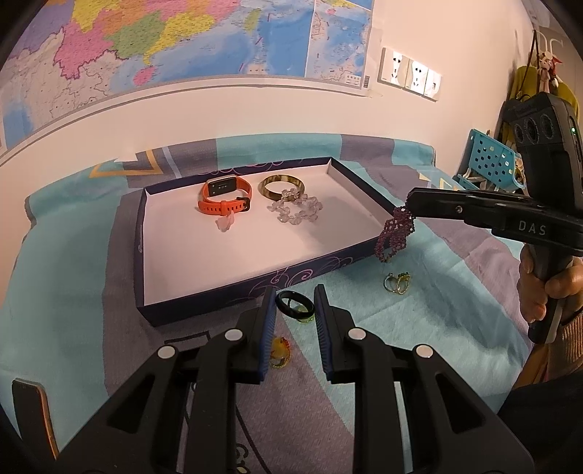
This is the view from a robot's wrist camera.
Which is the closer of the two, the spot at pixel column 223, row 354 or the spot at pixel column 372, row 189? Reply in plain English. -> I'd say the spot at pixel column 223, row 354.
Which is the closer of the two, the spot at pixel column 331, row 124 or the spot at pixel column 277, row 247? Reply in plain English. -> I'd say the spot at pixel column 277, row 247.
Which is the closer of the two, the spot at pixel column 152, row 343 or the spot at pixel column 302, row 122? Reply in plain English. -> I'd say the spot at pixel column 152, row 343.
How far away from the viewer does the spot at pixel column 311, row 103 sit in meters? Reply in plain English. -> Roughly 0.374m.
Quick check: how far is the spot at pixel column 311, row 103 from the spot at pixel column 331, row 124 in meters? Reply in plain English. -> Just about 0.066m.
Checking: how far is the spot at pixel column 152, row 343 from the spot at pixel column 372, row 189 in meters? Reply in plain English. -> roughly 0.313m
